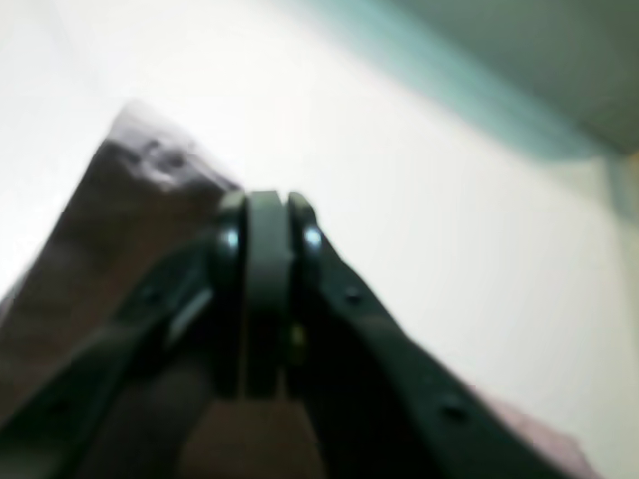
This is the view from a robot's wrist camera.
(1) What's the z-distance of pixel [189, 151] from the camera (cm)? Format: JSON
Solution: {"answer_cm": 36.4}
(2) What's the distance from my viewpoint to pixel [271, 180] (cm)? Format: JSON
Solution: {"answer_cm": 39.8}
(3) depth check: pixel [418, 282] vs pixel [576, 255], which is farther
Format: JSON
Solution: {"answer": "pixel [576, 255]"}
